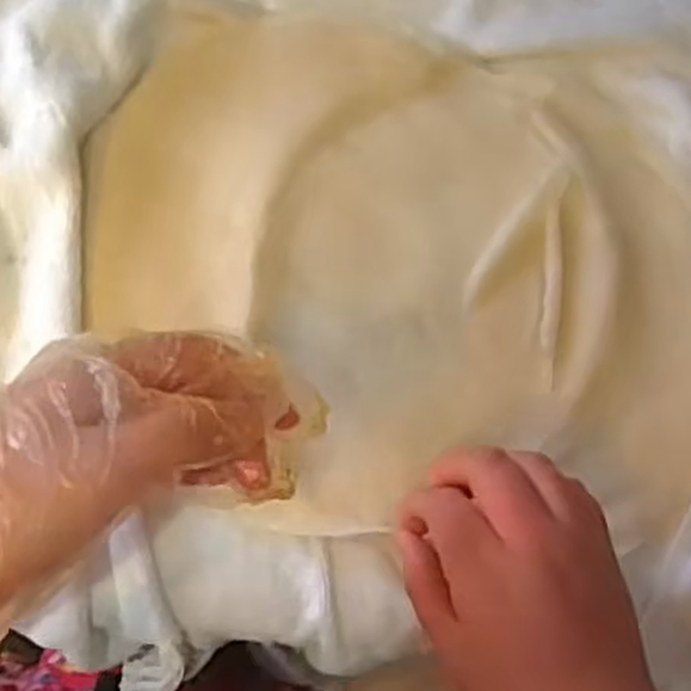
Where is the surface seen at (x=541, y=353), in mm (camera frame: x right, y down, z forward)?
(96, 4, 460)

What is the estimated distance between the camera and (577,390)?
0.458 metres

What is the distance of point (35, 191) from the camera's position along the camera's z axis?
421 millimetres

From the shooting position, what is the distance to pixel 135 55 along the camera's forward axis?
17.66 inches

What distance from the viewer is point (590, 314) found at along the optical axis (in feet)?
1.534

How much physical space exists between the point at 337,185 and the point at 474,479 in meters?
0.163

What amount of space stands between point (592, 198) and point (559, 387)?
0.104 m

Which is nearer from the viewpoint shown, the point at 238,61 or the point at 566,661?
the point at 566,661

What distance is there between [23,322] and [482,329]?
0.213 m

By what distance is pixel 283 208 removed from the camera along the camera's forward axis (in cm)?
44.8

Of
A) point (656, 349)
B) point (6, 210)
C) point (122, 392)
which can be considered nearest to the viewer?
point (122, 392)

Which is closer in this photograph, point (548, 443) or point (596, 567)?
point (596, 567)

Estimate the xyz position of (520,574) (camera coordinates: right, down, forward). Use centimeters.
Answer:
(6.6, 8.6, 35.1)

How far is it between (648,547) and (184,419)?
26.1 cm

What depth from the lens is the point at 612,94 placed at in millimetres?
500

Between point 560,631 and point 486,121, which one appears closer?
point 560,631

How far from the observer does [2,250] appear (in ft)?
1.376

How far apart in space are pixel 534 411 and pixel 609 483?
5.1 cm

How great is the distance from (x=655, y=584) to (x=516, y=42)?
286 mm

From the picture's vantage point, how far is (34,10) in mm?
434

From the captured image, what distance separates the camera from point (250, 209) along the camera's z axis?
1.458 ft

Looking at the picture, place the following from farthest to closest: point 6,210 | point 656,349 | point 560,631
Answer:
point 656,349, point 6,210, point 560,631

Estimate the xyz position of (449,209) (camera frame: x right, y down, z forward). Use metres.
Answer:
(0.052, -0.067, 0.467)
